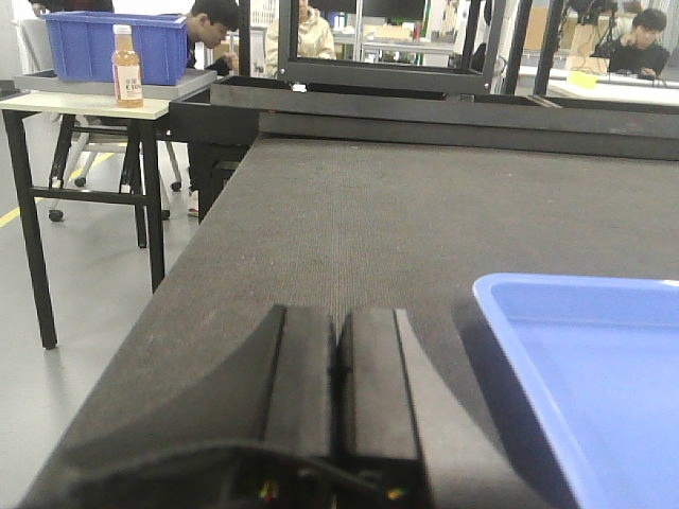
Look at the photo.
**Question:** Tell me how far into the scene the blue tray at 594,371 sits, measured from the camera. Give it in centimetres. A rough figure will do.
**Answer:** Its depth is about 37 centimetres.

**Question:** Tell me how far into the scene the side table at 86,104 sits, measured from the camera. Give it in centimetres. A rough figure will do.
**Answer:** Its depth is about 129 centimetres.

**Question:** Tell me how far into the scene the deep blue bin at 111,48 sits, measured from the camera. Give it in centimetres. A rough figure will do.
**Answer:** Its depth is about 131 centimetres.

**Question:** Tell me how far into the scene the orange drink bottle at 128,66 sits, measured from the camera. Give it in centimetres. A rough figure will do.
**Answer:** Its depth is about 124 centimetres.

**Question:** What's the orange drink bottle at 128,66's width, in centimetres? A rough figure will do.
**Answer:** My estimate is 6 centimetres.

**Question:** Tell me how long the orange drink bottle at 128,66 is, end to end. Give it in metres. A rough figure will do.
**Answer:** It's about 0.18 metres long.

